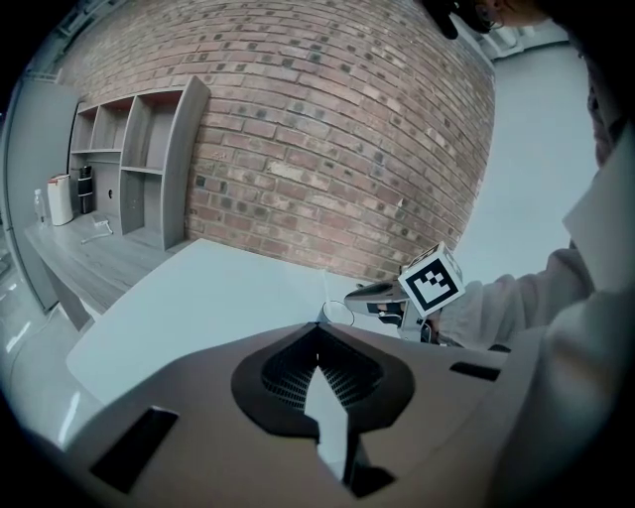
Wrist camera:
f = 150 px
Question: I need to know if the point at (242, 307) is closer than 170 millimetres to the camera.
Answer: No.

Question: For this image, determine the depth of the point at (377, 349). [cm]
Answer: I'd estimate 6.0 centimetres.

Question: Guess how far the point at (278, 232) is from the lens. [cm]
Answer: Depth: 57.1 centimetres.

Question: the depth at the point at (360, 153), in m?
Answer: Looks like 0.474 metres.

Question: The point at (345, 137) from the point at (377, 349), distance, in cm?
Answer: About 59.7 centimetres.

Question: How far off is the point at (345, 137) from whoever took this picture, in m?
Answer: Its depth is about 0.446 metres.

